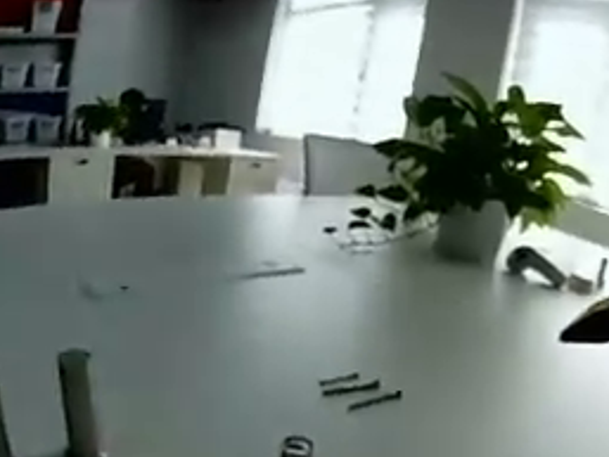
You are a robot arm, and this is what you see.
Operator: What is the true 3D distance from the spot at (491, 152) to the spot at (112, 287) (cm)? A rough figure will do. Answer in JSON.
Robot: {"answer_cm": 70}
Operator: Say which is nearer to the lens: the spot at (479, 114) or the spot at (266, 432). Answer in JSON.
Robot: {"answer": "spot at (266, 432)"}
Operator: Which is the far one, the spot at (482, 406) or the spot at (247, 436)? Answer in JSON.
Robot: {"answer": "spot at (482, 406)"}
Operator: Estimate the camera's range to the spot at (112, 287). In cm, please. A rough figure will do. Answer in JSON.
Robot: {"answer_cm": 53}
